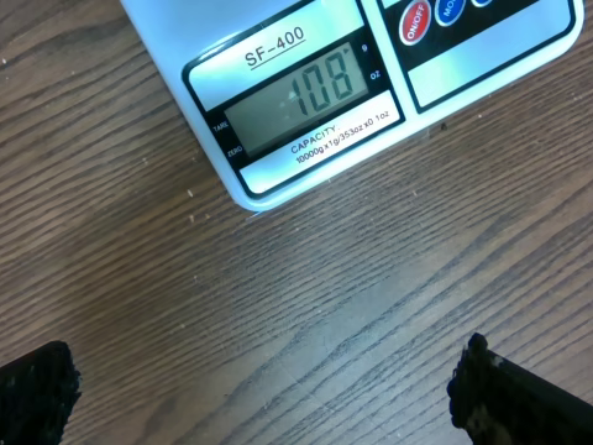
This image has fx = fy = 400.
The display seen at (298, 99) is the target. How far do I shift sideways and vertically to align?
right: 1.0 centimeters; up: 4.8 centimeters
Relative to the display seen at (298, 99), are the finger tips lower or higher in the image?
lower
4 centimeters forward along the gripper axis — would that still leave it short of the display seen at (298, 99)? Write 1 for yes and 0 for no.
1
